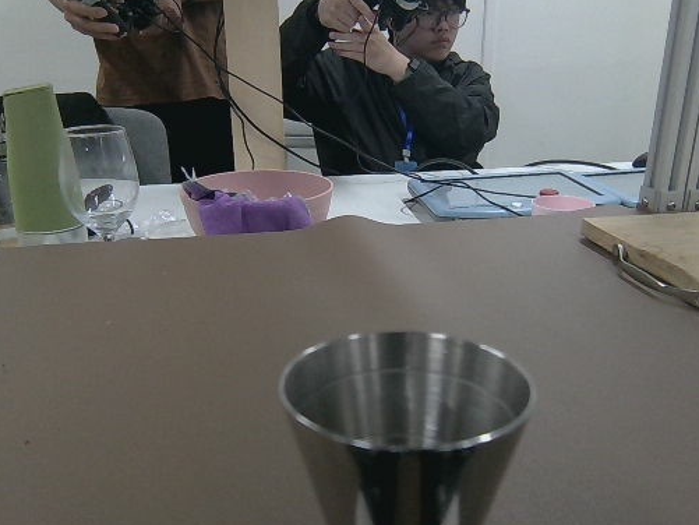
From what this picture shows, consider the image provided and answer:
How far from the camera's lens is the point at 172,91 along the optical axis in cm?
149.8

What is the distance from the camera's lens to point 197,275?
52.0 cm

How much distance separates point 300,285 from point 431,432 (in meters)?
0.366

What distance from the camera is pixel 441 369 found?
0.139 metres

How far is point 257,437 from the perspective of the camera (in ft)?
1.044

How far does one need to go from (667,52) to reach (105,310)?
1.837 ft

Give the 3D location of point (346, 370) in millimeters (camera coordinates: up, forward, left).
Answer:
(-23, 136, 1)

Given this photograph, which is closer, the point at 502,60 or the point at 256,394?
the point at 256,394

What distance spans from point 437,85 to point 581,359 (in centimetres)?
112.5

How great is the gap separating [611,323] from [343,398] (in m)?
0.349

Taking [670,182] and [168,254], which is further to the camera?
[670,182]

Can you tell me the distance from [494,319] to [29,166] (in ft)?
1.661

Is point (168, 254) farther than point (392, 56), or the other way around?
point (392, 56)

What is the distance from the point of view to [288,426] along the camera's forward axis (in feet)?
1.072

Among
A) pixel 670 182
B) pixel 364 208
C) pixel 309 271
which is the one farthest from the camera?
pixel 364 208

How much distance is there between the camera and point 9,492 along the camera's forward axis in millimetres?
282

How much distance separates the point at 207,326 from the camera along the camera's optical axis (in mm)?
436

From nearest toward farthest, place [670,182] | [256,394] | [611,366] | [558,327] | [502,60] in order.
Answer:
[256,394]
[611,366]
[558,327]
[670,182]
[502,60]

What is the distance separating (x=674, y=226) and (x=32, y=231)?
63.8cm

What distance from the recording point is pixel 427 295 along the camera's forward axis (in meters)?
0.481

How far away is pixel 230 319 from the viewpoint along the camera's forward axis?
1.460 ft

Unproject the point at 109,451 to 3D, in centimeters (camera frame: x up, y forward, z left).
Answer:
(-9.0, 30.9, 11.5)

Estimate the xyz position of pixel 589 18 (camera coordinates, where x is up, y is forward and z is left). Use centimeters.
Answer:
(95.4, 254.5, -94.0)
